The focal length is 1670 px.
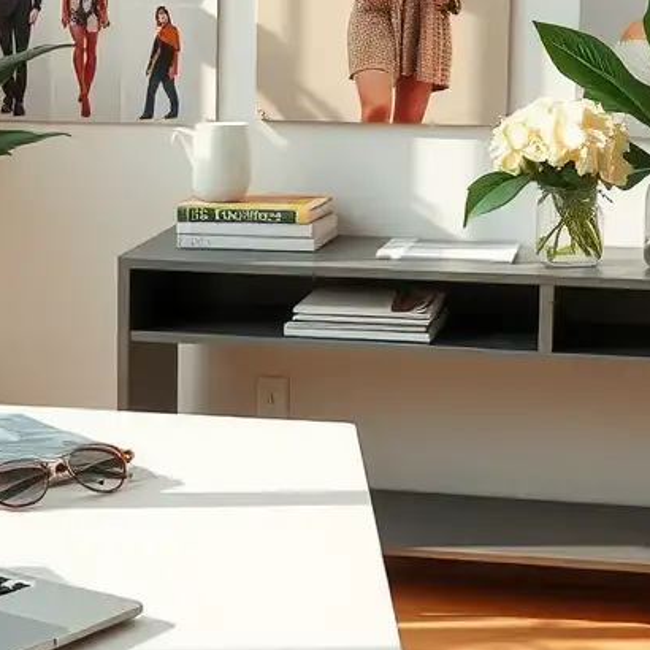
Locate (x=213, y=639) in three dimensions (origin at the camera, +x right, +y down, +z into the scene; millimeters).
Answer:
(-93, 257, 1408)

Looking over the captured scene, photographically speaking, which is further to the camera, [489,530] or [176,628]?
[489,530]

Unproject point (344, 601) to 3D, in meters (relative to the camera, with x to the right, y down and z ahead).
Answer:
(0.02, 0.24, 1.51)

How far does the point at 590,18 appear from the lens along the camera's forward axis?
385 cm

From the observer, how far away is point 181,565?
1.59 meters

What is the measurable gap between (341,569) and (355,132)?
2484 millimetres

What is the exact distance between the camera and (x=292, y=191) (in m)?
4.03

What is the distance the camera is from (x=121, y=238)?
4.09 metres

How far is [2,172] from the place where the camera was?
13.5 feet

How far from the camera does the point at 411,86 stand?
3926mm

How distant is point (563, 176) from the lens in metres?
3.52

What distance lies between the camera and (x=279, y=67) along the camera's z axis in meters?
3.97

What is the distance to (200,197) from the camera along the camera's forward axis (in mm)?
3818

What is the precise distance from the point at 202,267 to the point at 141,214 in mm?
537

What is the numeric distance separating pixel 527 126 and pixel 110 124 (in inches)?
43.0

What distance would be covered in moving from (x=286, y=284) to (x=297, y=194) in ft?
0.73

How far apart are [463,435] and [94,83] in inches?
48.4

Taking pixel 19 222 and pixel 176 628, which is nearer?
pixel 176 628

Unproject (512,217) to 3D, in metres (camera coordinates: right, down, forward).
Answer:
(0.44, -0.25, 3.98)

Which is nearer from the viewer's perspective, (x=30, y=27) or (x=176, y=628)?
(x=176, y=628)

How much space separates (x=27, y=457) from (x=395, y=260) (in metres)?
1.86
